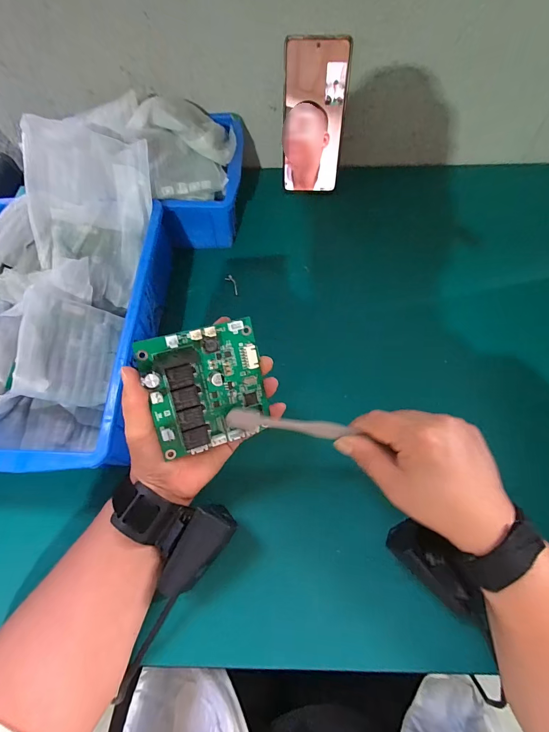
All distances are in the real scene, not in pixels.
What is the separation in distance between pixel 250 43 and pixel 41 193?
11.52 inches

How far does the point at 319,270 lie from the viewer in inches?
17.05

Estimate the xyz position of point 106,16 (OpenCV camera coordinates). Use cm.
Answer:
(-18.8, -39.1, 38.3)

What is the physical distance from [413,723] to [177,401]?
1.195 feet

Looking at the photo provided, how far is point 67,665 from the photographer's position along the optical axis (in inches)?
9.11

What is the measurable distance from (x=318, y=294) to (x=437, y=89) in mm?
304

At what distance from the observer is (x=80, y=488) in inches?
13.03

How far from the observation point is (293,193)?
1.634 ft

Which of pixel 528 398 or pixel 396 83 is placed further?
pixel 396 83

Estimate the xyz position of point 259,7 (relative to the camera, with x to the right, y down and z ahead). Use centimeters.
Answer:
(-1.6, -38.7, 36.9)

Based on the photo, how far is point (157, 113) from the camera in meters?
0.378

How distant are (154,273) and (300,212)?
231 mm

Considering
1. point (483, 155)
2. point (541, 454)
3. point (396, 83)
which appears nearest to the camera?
point (541, 454)

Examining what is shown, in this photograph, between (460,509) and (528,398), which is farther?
(528,398)

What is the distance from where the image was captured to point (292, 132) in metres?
0.441

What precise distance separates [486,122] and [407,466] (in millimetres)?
497

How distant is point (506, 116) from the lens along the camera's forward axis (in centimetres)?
45.8

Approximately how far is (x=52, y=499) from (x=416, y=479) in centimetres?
33.1

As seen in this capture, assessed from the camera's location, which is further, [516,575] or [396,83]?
[396,83]

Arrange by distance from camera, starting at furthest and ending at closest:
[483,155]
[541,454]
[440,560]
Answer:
[483,155] > [541,454] > [440,560]

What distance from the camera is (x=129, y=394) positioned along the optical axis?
0.773ft

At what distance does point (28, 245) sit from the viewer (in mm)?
331

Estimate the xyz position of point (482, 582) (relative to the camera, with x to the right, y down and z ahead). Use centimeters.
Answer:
(13.8, 14.3, 22.7)
